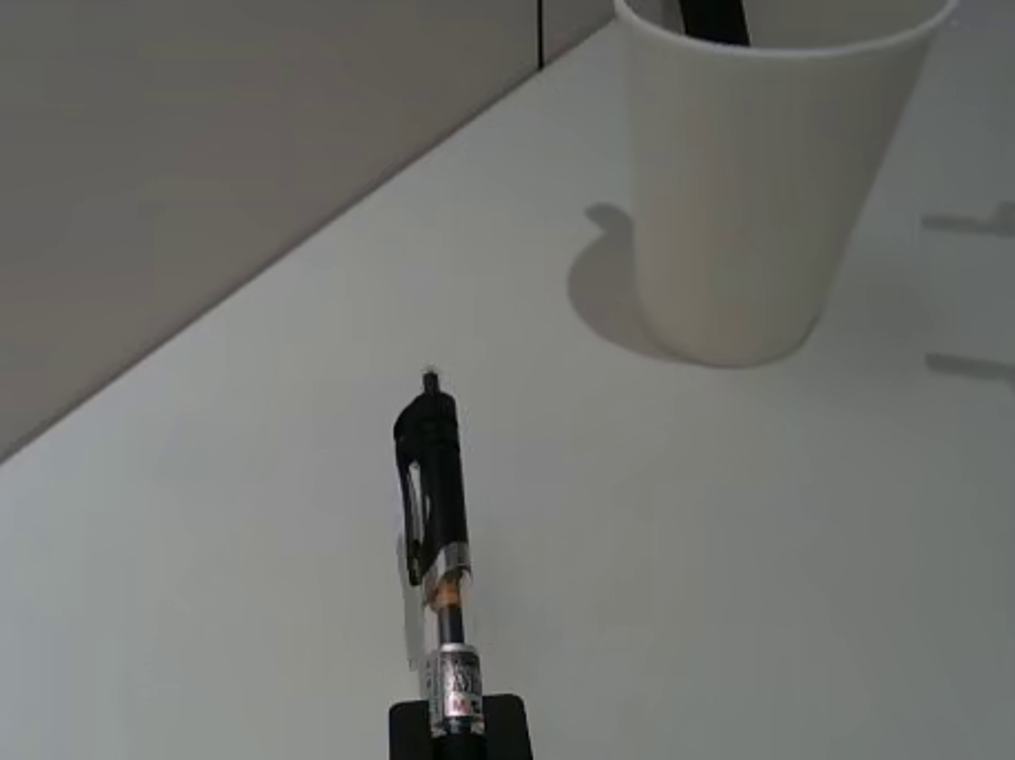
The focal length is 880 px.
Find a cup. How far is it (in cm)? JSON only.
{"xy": [761, 140], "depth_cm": 22.9}
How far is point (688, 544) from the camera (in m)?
0.248
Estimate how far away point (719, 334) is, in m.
0.288
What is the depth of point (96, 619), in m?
0.235
